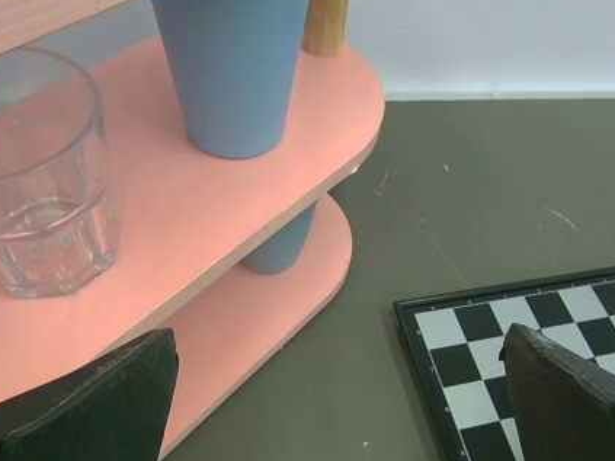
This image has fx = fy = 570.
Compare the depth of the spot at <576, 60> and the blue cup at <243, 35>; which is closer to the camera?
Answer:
blue cup at <243, 35>
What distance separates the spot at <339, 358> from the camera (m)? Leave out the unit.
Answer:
0.476
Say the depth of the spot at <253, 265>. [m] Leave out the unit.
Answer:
0.483
